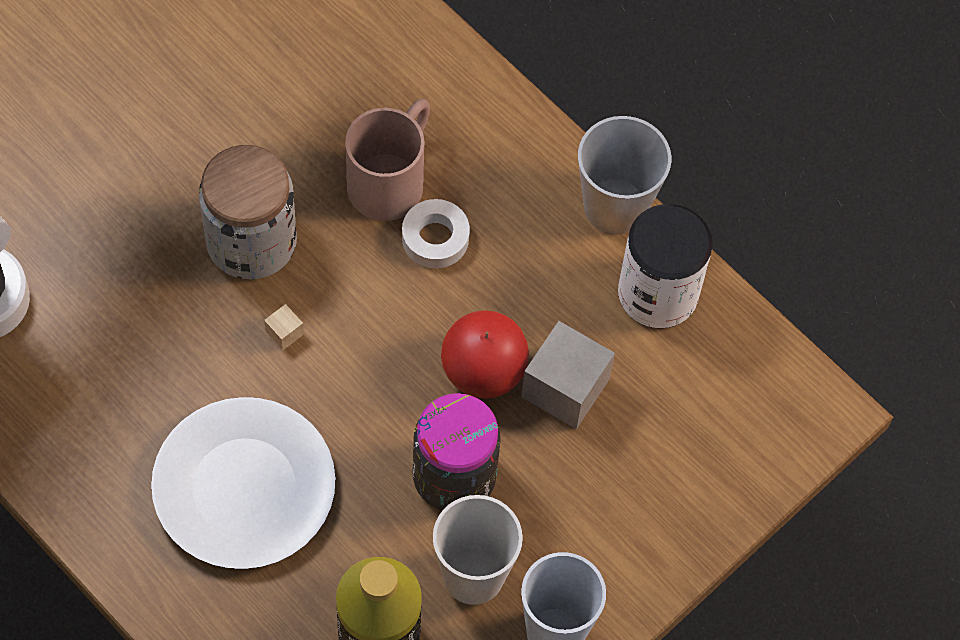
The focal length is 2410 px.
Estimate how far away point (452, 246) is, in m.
2.198
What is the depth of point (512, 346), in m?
2.106
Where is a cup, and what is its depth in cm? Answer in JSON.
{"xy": [621, 171], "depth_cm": 223.9}
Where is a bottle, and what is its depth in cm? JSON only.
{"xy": [379, 601], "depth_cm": 192.6}
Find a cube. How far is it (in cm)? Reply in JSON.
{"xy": [567, 374], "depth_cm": 210.6}
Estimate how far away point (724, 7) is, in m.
3.063
